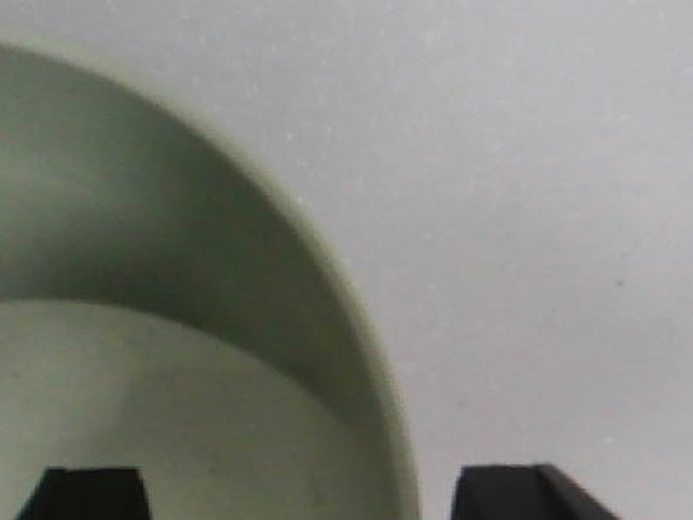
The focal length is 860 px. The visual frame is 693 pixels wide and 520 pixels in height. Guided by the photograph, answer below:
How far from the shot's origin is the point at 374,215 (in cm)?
17.3

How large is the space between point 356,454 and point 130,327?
50 mm

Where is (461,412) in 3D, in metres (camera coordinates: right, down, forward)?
(0.023, 0.030, 0.171)

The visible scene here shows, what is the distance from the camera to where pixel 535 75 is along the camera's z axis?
6.88 inches

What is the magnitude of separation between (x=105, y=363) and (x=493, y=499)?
9.0 centimetres

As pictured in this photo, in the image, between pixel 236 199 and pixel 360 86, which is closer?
pixel 236 199

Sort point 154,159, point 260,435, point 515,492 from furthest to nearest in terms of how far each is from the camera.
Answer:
point 260,435 → point 154,159 → point 515,492

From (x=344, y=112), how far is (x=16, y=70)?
2.72 inches

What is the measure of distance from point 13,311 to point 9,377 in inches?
0.55

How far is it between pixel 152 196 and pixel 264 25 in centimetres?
5.1

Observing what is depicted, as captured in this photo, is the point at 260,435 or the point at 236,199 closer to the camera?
the point at 236,199

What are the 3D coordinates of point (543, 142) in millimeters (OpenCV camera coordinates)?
(38, -23, 174)

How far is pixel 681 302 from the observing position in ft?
0.564

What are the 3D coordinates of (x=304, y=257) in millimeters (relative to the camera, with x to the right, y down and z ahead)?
(-7, 0, 153)

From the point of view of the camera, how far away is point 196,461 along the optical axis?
0.163 metres

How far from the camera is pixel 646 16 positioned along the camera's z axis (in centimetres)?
17.5

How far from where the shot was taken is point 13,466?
0.553 feet

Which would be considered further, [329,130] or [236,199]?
[329,130]

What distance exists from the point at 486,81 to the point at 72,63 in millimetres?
85

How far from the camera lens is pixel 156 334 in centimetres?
16.5

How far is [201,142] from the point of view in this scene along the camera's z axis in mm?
131

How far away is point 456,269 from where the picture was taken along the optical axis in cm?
17.3

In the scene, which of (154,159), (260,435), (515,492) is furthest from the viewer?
(260,435)
